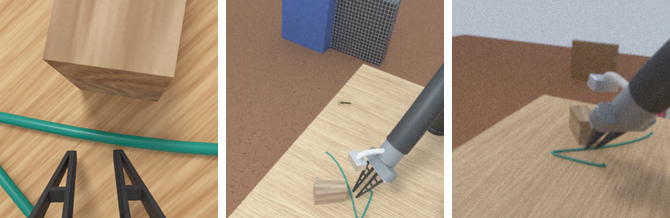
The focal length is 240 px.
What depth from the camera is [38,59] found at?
13.4cm

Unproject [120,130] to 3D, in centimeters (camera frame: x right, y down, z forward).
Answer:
(0.6, 1.1, 12.6)

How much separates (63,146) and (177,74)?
2.74 inches

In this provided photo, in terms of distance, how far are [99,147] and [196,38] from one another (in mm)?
74

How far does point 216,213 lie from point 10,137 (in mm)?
111

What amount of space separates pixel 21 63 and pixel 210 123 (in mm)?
105

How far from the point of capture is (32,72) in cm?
13.4

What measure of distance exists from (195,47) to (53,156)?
0.092 meters

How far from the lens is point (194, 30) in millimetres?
127

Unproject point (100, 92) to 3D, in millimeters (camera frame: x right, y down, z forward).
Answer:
(-5, -9, 127)

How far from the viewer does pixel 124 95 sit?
121 mm

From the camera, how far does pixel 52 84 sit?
0.132m

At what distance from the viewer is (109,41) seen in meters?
0.074

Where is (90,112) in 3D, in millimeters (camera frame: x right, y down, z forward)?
(-10, 2, 128)

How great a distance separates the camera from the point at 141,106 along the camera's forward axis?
0.126m

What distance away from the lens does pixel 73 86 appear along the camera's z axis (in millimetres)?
131

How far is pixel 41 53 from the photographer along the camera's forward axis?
135 millimetres
